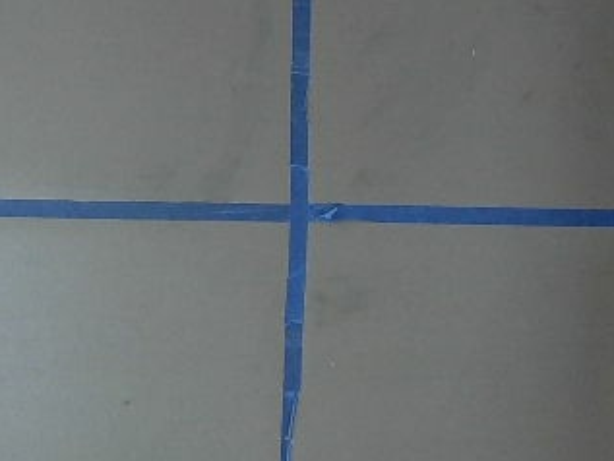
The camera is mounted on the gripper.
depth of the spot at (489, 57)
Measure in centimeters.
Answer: approximately 49.7 cm
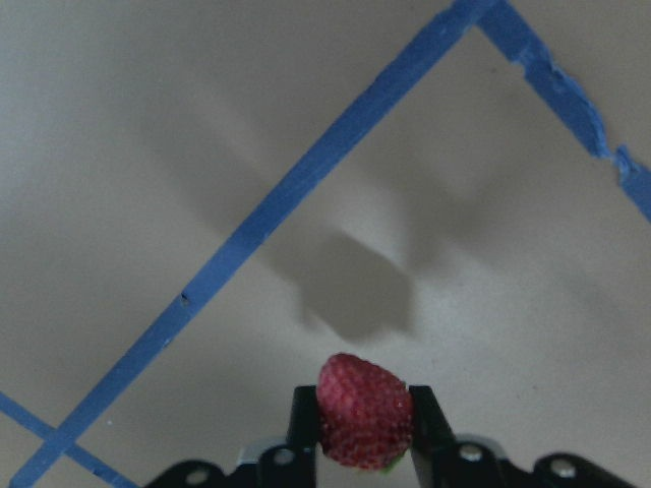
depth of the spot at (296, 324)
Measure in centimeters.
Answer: approximately 17.5 cm
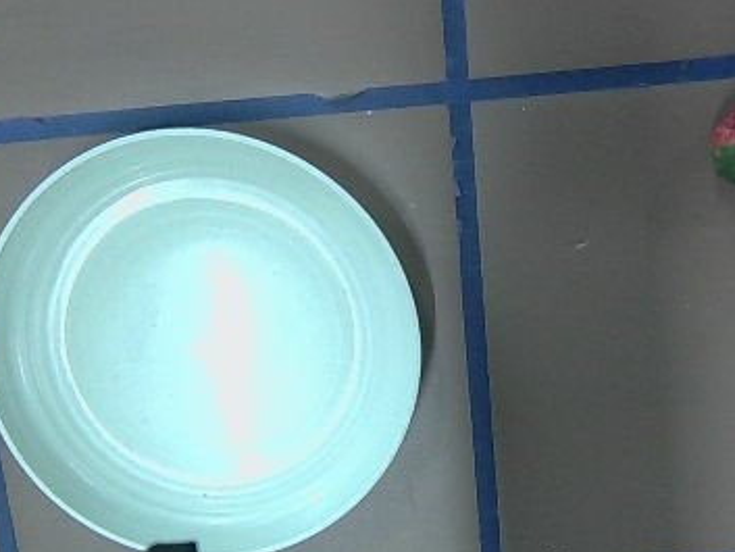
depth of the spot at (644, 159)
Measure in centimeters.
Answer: approximately 43.2 cm
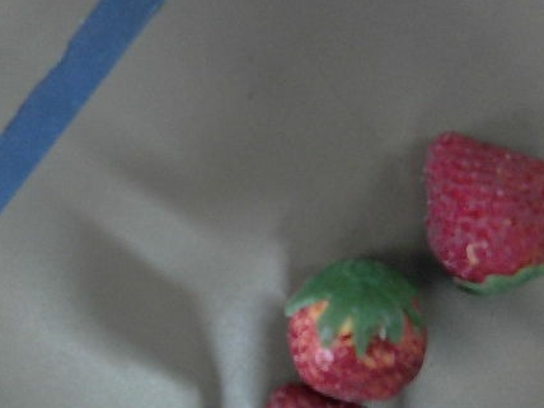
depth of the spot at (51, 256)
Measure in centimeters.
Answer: approximately 13.8 cm
